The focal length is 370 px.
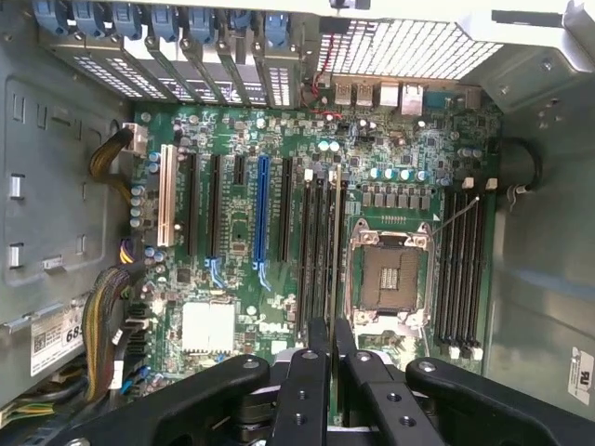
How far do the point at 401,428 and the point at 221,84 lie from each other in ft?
0.826

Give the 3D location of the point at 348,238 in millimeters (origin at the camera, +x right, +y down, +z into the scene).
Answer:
(45, 10, 321)

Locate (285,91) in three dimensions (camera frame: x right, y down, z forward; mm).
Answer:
(-8, -100, 268)

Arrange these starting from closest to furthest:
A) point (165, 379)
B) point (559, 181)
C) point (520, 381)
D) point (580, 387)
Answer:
point (580, 387)
point (559, 181)
point (520, 381)
point (165, 379)

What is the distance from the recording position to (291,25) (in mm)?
199

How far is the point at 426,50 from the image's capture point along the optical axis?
0.755 ft

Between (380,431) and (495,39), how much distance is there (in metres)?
0.192

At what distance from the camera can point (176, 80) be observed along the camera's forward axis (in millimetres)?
260

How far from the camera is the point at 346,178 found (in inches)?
11.83

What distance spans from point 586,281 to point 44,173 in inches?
13.46

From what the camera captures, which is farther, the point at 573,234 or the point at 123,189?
the point at 123,189

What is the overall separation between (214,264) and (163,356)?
0.098 meters

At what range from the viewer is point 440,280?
325 millimetres

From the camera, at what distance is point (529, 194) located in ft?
0.930

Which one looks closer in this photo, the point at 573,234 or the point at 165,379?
the point at 573,234

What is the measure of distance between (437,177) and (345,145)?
0.086m

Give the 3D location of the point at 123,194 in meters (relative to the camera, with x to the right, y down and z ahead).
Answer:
(-0.148, -0.028, 0.310)

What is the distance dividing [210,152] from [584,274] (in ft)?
0.943

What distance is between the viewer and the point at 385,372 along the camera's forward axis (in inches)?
4.04

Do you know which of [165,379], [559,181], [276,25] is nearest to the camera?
[276,25]

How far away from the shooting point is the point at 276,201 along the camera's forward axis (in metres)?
0.319

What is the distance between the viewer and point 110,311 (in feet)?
0.802

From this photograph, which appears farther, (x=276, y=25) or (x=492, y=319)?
(x=492, y=319)
